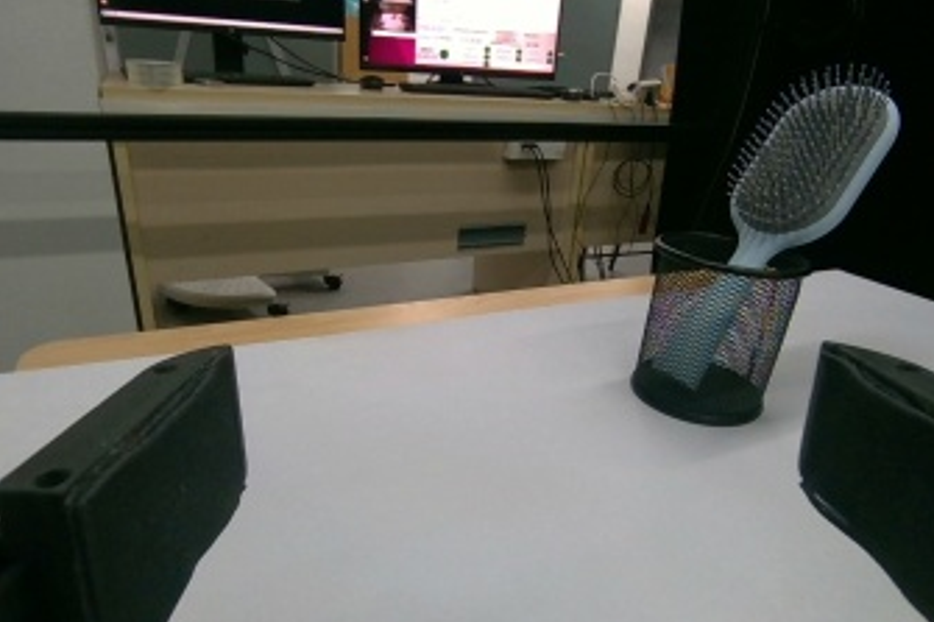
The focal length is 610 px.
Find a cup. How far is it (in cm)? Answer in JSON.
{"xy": [717, 311], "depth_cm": 34.5}
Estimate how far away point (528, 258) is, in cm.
187.0
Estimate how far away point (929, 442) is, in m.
0.070
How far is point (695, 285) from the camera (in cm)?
34.7
